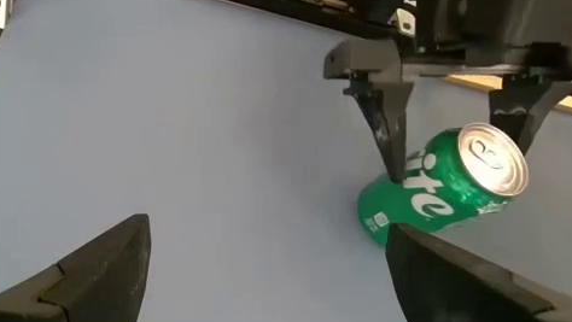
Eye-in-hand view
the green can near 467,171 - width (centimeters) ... 6.0
